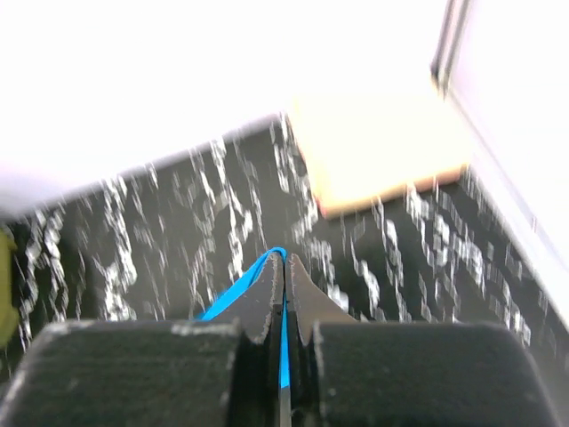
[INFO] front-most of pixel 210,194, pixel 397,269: Pixel 397,269
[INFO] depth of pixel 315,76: 585 mm
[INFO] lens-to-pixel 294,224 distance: 560 mm
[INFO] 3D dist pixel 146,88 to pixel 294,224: 305 mm
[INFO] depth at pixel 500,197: 512 mm
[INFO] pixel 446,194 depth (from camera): 529 mm
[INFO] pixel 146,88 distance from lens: 517 mm
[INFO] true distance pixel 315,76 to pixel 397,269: 344 mm
